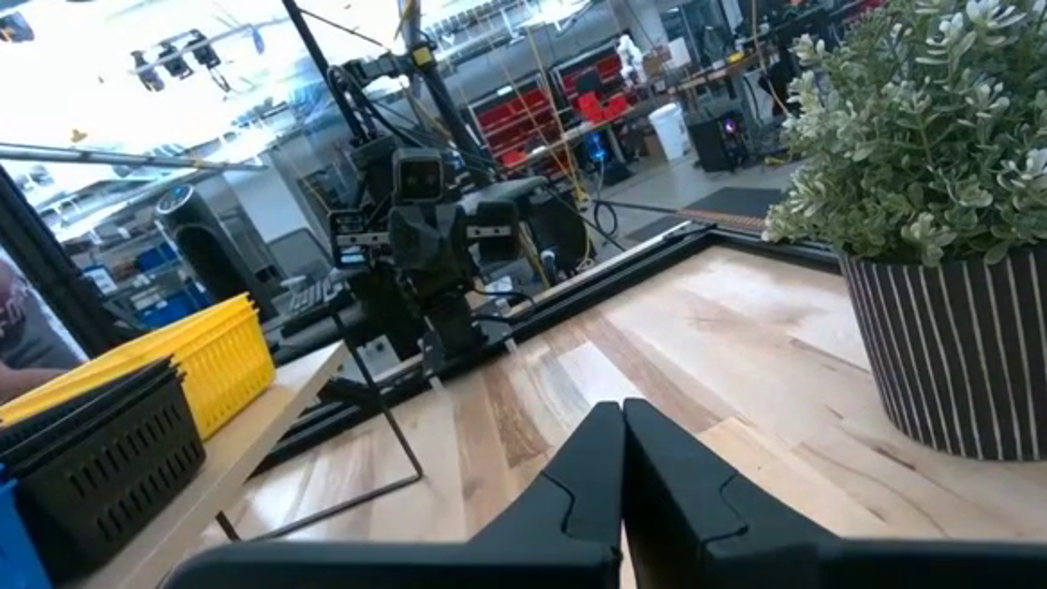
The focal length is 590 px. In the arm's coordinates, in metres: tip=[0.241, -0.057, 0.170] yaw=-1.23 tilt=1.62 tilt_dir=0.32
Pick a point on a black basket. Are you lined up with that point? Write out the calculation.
Black basket: pixel (108, 464)
Going straight down, the gripper lands: below the picture
Offset right in the picture ≈ -0.251 m
Offset up in the picture ≈ 0.146 m
Picture right, in the arm's axes = (cos(yaw), sin(yaw)) = (cos(-1.23), sin(-1.23)) = (0.334, -0.942)
Picture up, in the arm's axes = (-sin(yaw), cos(yaw)) = (0.942, 0.334)
Move = offset right × picture right + offset up × picture up = -0.251 × (0.334, -0.942) + 0.146 × (0.942, 0.334) = (0.054, 0.285) m
Target = tip + move = (0.241, -0.057) + (0.054, 0.285) = (0.295, 0.228) m
Distance to move = √(0.054² + 0.285²) = 0.290 m
Lined up (within 0.02 m)? 0.290 ≥ 0.02, so no
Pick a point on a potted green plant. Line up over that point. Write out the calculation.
Potted green plant: pixel (958, 131)
Going straight down, the gripper lands: below the picture
Offset right in the picture ≈ 0.162 m
Offset up in the picture ≈ 0.156 m
Picture right, in the arm's axes = (cos(yaw), sin(yaw)) = (cos(-1.23), sin(-1.23)) = (0.334, -0.942)
Picture up, in the arm's axes = (-sin(yaw), cos(yaw)) = (0.942, 0.334)
Move = offset right × picture right + offset up × picture up = 0.162 × (0.334, -0.942) + 0.156 × (0.942, 0.334) = (0.201, -0.100) m
Target = tip + move = (0.241, -0.057) + (0.201, -0.100) = (0.442, -0.157) m
Distance to move = √(0.201² + (-0.100)²) = 0.225 m
Lined up to begin with (within 0.02 m)? 0.225 ≥ 0.02, so no
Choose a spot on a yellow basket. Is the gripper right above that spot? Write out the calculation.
Yellow basket: pixel (216, 343)
Going straight down, the gripper lands: below the picture
Offset right in the picture ≈ -0.270 m
Offset up in the picture ≈ 0.289 m
Picture right, in the arm's axes = (cos(yaw), sin(yaw)) = (cos(-1.23), sin(-1.23)) = (0.334, -0.942)
Picture up, in the arm's axes = (-sin(yaw), cos(yaw)) = (0.942, 0.334)
Move = offset right × picture right + offset up × picture up = -0.270 × (0.334, -0.942) + 0.289 × (0.942, 0.334) = (0.182, 0.351) m
Target = tip + move = (0.241, -0.057) + (0.182, 0.351) = (0.423, 0.294) m
Distance to move = √(0.182² + 0.351²) = 0.395 m
Lined up (within 0.02 m)? 0.395 ≥ 0.02, so no
